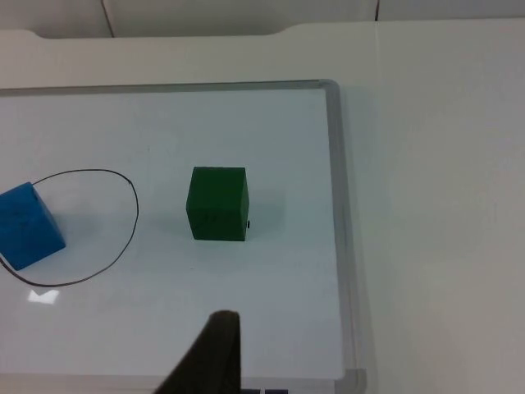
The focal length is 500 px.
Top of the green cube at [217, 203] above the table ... 2.1 in
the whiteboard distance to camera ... 16.7 in
